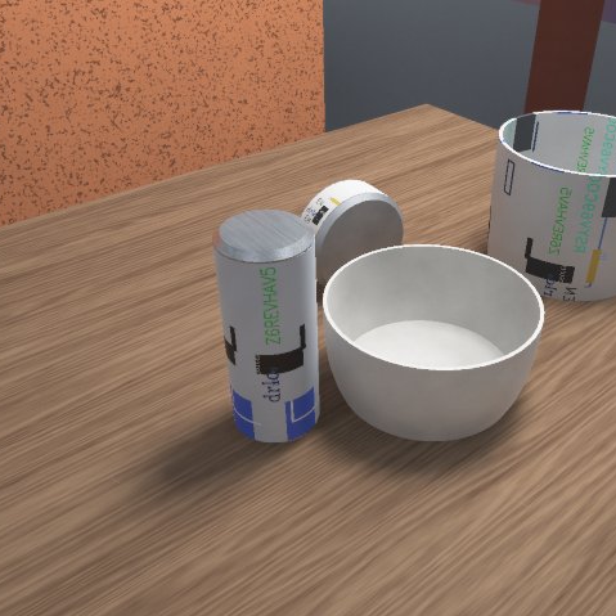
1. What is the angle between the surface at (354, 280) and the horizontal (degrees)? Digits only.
88
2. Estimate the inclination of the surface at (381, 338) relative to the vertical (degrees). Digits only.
90
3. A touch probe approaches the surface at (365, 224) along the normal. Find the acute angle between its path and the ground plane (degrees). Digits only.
0
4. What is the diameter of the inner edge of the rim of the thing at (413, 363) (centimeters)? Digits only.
13
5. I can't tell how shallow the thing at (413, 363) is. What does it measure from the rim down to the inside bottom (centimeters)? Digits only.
6
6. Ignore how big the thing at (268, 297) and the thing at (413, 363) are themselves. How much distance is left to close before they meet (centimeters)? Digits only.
1
